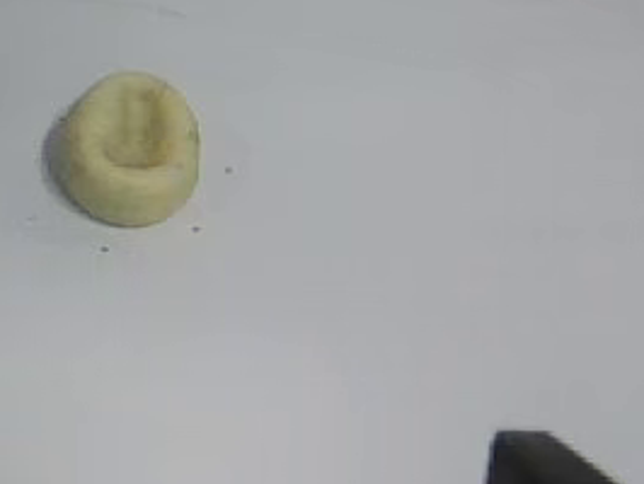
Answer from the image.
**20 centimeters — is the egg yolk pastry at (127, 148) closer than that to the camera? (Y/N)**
N

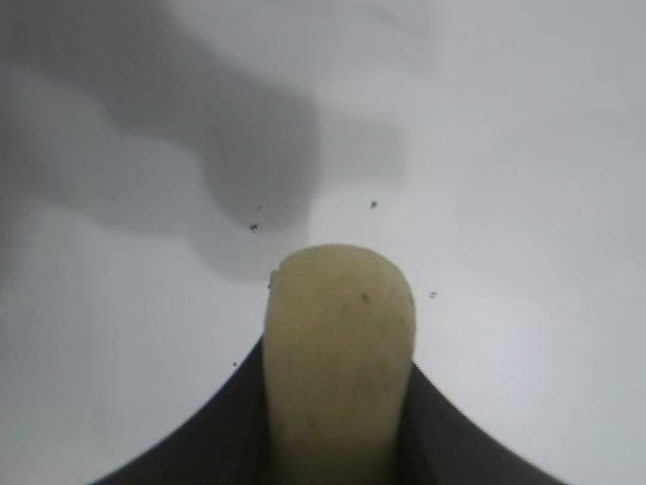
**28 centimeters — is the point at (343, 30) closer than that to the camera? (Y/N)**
Y

